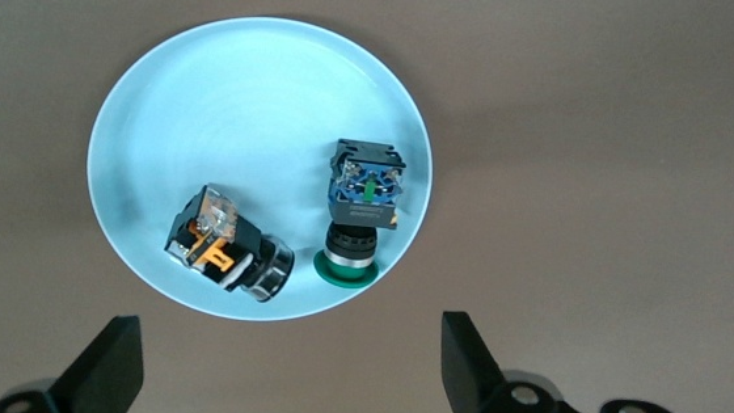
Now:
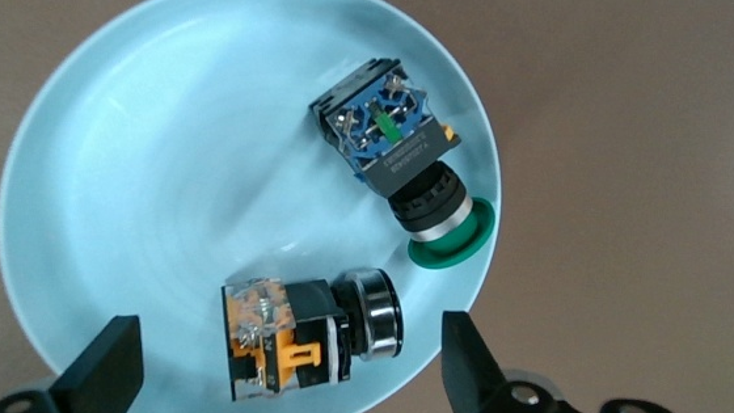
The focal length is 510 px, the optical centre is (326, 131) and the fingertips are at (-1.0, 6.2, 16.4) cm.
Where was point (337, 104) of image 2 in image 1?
[357, 158]
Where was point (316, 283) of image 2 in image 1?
[255, 228]
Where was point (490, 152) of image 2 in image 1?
[403, 246]
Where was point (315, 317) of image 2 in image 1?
[244, 247]
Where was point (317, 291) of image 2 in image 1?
[253, 234]
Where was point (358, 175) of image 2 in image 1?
[330, 197]
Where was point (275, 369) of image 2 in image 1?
[200, 253]
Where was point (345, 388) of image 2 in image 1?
[221, 295]
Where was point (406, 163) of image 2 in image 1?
[361, 216]
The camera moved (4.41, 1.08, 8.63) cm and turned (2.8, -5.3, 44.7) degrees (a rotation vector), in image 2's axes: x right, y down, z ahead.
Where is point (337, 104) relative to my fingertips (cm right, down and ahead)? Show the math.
Match in image 1: (357, 158)
Lens distortion: small
Corrected for the turn = (357, 158) rotated by (-2.8, 5.3, -44.7) degrees = (420, 133)
Parallax in x = 420 - 337 = 83 px
Pixels from centre = 420 - 326 = 94 px
Depth = (focal length * move right - pixels from centre * move ahead) / parallax = (510 * 4.41 - 94 * 8.63) / 83 = (2249.1 - 811.22) / 83 = 1437.88 / 83 = 17.3 cm
Right of the camera = (x - centre x) * depth / focal length = (337 - 326) * 17.3 / 510 = 0.4 cm
Down from the camera = (y - centre y) * depth / focal length = (104 - 131) * 17.3 / 510 = -0.9 cm
From the fingertips = (right, down, depth) - fingertips = (0.4, -0.9, 17.3) - (-1.0, 6.2, 16.4) = (1.4, -7.1, 0.9) cm
Between the fingers? no
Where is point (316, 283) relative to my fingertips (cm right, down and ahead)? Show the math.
Match in image 1: (255, 228)
Lens distortion: small
Corrected for the turn = (255, 228) rotated by (-2.8, 5.3, -44.7) degrees = (396, 256)
Parallax in x = 396 - 316 = 80 px
Pixels from centre = 396 - 326 = 70 px
Depth = (focal length * move right - pixels from centre * move ahead) / parallax = (510 * 4.41 - 70 * 8.63) / 80 = (2249.1 - 604.1) / 80 = 1645 / 80 = 20.6 cm
Right of the camera = (x - centre x) * depth / focal length = (316 - 326) * 20.6 / 510 = -0.4 cm
Down from the camera = (y - centre y) * depth / focal length = (283 - 131) * 20.6 / 510 = 6.1 cm
From the fingertips = (right, down, depth) - fingertips = (-0.4, 6.1, 20.6) - (-1.0, 6.2, 16.4) = (0.6, -0.1, 4.2) cm
Between the fingers? no
